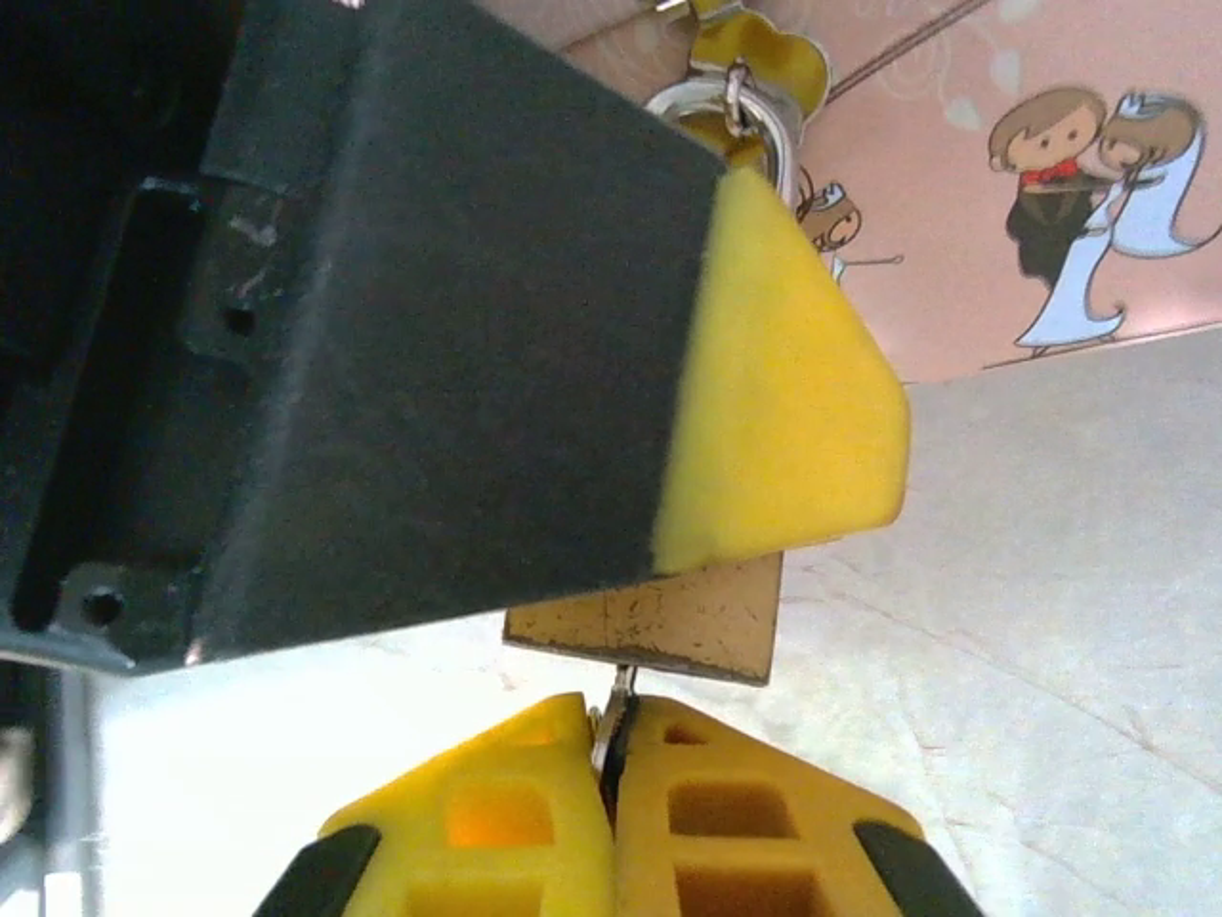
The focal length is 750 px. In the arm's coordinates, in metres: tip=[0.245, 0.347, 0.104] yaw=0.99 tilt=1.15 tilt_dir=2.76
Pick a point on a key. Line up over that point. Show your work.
Key: at (623, 690)
Where the gripper would land: (614, 744)
Gap right in the image ≈ 0.004 m
Gap up in the image ≈ 0.004 m
Image right, in the arm's axes = (cos(yaw), sin(yaw)) = (cos(0.99), sin(0.99)) = (0.549, 0.836)
Image up, in the arm's axes = (-sin(yaw), cos(yaw)) = (-0.836, 0.549)
Move = gap right × image right + gap up × image up = 0.004 × (0.549, 0.836) + 0.004 × (-0.836, 0.549) = (-0.001, 0.006) m
New position = tip + move = (0.245, 0.347) + (-0.001, 0.006) = (0.244, 0.353) m
Distance to move = √((-0.001)² + 0.006²) = 0.006 m
Lined up before moving (within 0.02 m)? 0.006 < 0.02, so yes
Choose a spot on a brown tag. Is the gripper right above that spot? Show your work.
Brown tag: at (659, 619)
Where the gripper would land: (614, 744)
Gap right in the image ≈ 0.014 m
Gap up in the image ≈ 0.007 m
Image right, in the arm's axes = (cos(yaw), sin(yaw)) = (cos(0.99), sin(0.99)) = (0.549, 0.836)
Image up, in the arm's axes = (-sin(yaw), cos(yaw)) = (-0.836, 0.549)
Move = gap right × image right + gap up × image up = 0.014 × (0.549, 0.836) + 0.007 × (-0.836, 0.549) = (0.002, 0.016) m
New position = tip + move = (0.245, 0.347) + (0.002, 0.016) = (0.247, 0.363) m
Distance to move = √(0.002² + 0.016²) = 0.016 m
Lined up (within 0.02 m)? 0.016 < 0.02, so yes
